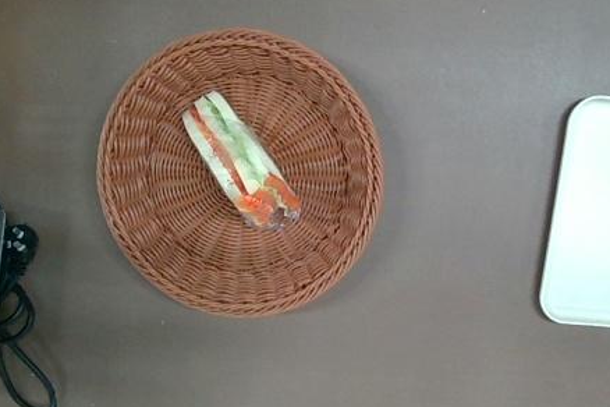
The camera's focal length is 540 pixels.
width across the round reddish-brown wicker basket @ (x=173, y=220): 11 inches
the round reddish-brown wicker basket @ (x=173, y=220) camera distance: 23 inches
